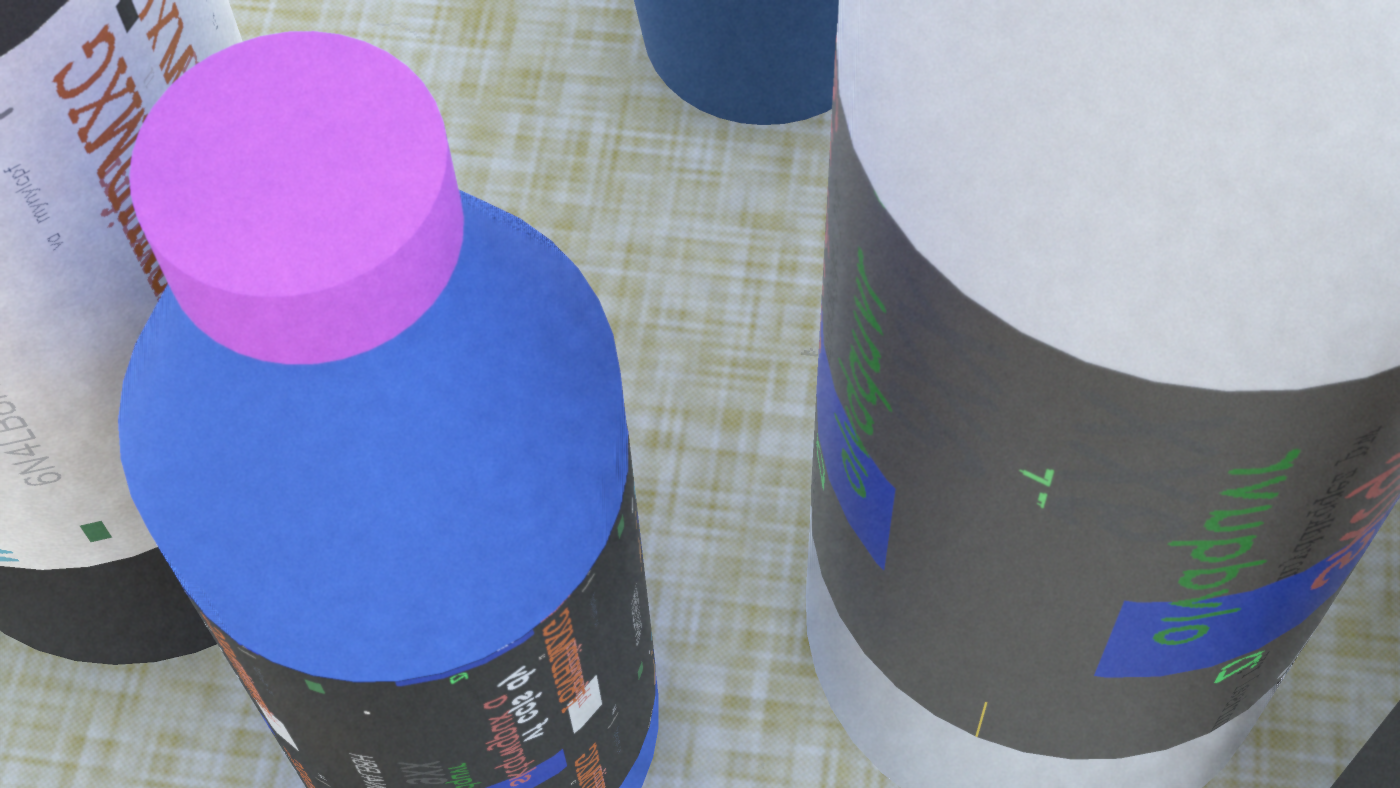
> Which is the closer of the two, the bottle @ <383, 436> or the surface at <732, 429>?
[A] the surface at <732, 429>
[B] the bottle @ <383, 436>
[B] the bottle @ <383, 436>
> Say the depth of the surface at <1394, 486>.
[A] 9 inches
[B] 16 inches
[C] 6 inches
[A] 9 inches
> Of the surface at <325, 529> and the surface at <416, 63>, which lies nearer to the camera?
[A] the surface at <325, 529>
[B] the surface at <416, 63>
[A] the surface at <325, 529>
> Guess how far the surface at <1276, 285> is from the lens.
[A] 5 inches
[B] 7 inches
[B] 7 inches
> From the camera, how far is the surface at <742, 182>?
[A] 7 inches
[B] 15 inches
[C] 10 inches
[B] 15 inches
> how far is it the surface at <857, 673> to the bottle @ <383, 436>
[A] 12 inches
[B] 5 inches
[C] 7 inches
[D] 19 inches
[B] 5 inches
> Please tell me the depth of the surface at <857, 673> as seen from the camera.
[A] 8 inches
[B] 12 inches
[B] 12 inches
